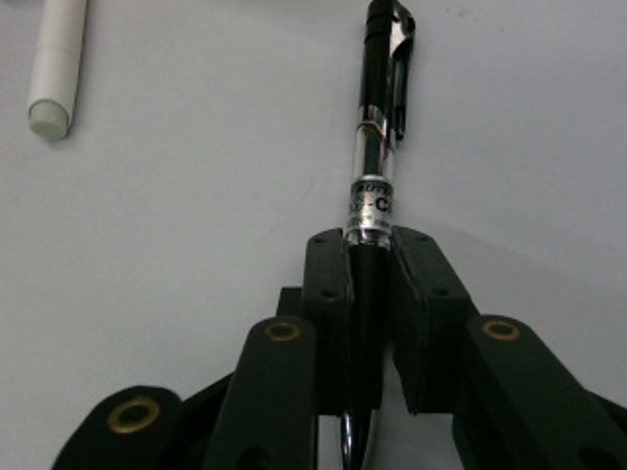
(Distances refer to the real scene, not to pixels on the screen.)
The direct distance between the spot at pixel 434,308 and the spot at pixel 138,345 works out to 3.2in.
From where the picture was taken, the spot at pixel 100,243 is about 5.0in away.
The spot at pixel 287,373 lies at roughly 2.4in from the camera.
Measured in 3D, the distance from the spot at pixel 287,373 to the spot at pixel 51,392 is 3.4in.
Of the spot at pixel 434,308 and the spot at pixel 93,216, nearest the camera position is the spot at pixel 434,308.
